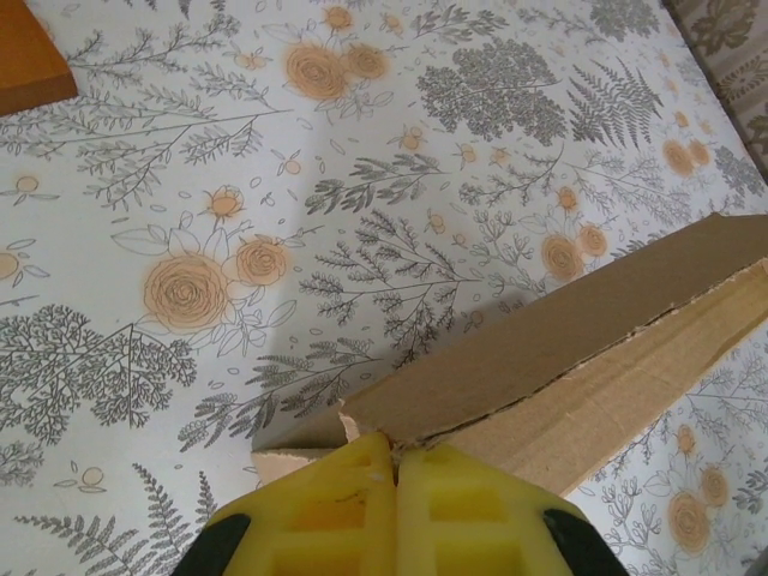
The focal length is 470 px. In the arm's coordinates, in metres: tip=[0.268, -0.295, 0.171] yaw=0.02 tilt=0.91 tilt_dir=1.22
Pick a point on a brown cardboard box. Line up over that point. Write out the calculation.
Brown cardboard box: pixel (540, 395)
Spot straight below the gripper: (270, 467)
Offset right in the picture ≈ 0.040 m
Offset up in the picture ≈ 0.015 m
Picture right, in the arm's axes = (cos(yaw), sin(yaw)) = (cos(0.02), sin(0.02)) = (1.000, 0.020)
Picture up, in the arm's axes = (-sin(yaw), cos(yaw)) = (-0.020, 1.000)
Move = offset right · picture right + offset up · picture up = 0.040 · (1.000, 0.020) + 0.015 · (-0.020, 1.000) = (0.040, 0.016) m
New position = tip + move = (0.268, -0.295) + (0.040, 0.016) = (0.308, -0.279) m
Distance to move = √(0.040² + 0.016²) = 0.043 m
Lined up before the move (within 0.02 m)? 0.043 ≥ 0.02, so no
